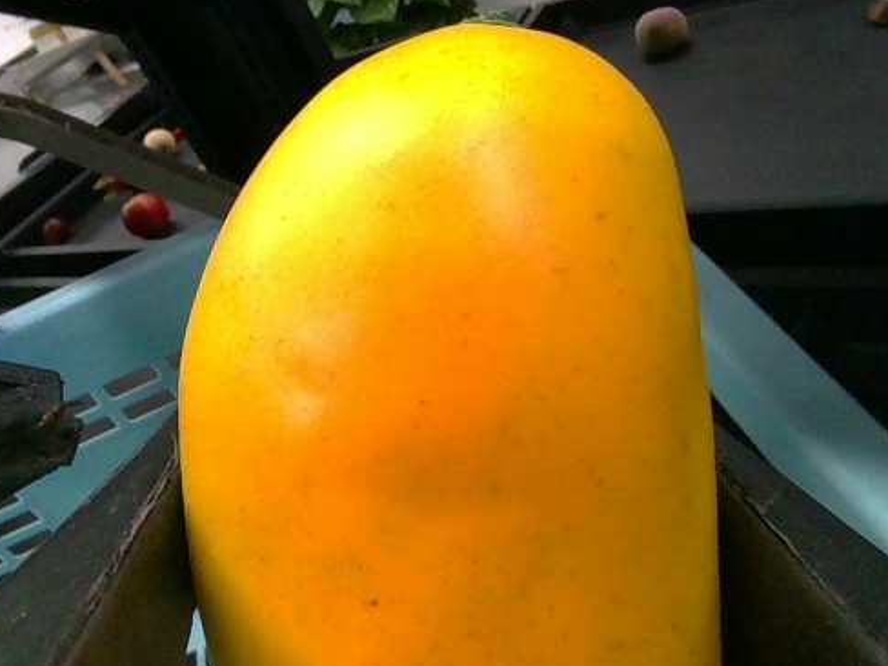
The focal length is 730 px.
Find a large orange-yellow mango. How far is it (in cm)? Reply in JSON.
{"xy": [452, 383], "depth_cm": 6.4}
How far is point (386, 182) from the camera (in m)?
0.068
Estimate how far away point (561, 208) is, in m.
0.067
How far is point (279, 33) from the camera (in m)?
0.817
